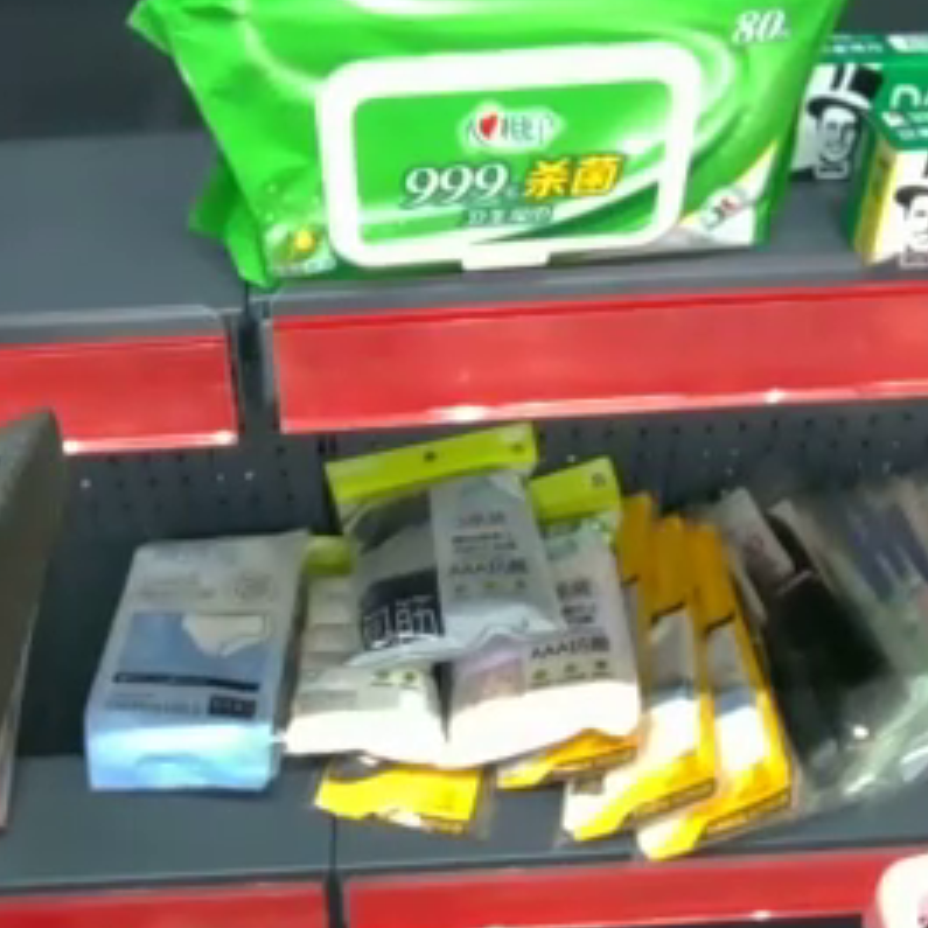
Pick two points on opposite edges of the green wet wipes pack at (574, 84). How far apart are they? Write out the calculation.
Actual span ≈ 19.2 cm
Endpoints: (200, 112), (811, 67)
Apparent span = √((811 − 200)² + (112 − 67)²) = 613 px
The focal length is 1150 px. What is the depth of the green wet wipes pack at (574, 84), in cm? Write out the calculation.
Depth = focal length × actual span / apparent span = 1150 × 19.2 / 613 = 36.0 cm
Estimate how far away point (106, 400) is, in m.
0.401
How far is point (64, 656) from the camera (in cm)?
80.7
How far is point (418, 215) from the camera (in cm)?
37.5
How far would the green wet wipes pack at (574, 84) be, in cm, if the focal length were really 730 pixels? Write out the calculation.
Depth = focal length × actual span / apparent span = 730 × 19.2 / 613 = 22.9 cm
